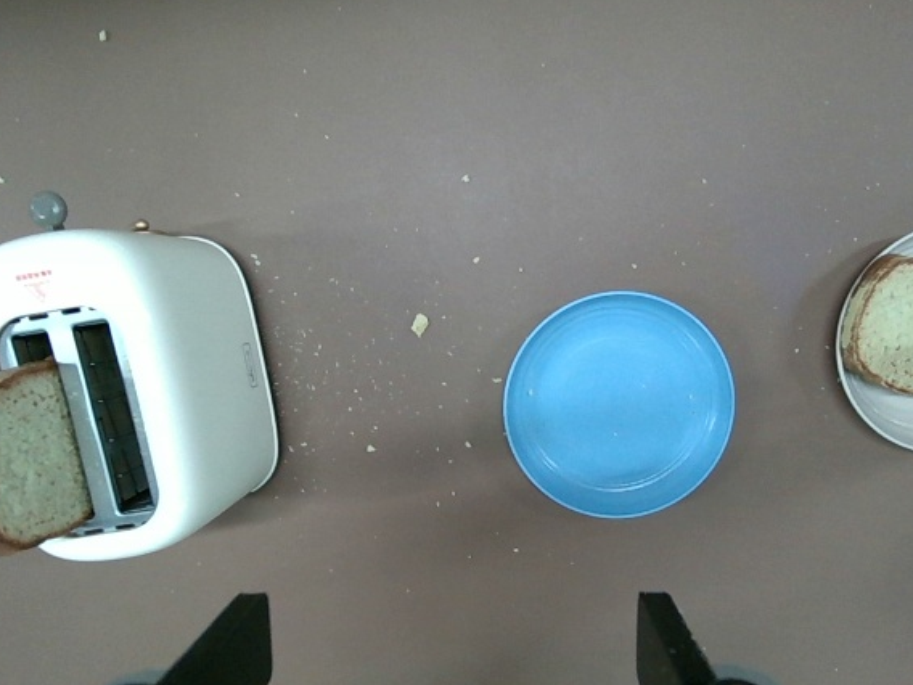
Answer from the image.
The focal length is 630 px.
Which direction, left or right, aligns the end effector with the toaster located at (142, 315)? left
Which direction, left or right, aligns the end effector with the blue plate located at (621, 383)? right
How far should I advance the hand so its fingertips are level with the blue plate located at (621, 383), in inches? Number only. 15.3
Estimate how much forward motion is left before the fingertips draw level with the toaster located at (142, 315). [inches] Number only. 9.4
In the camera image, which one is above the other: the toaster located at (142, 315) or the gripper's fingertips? the toaster located at (142, 315)
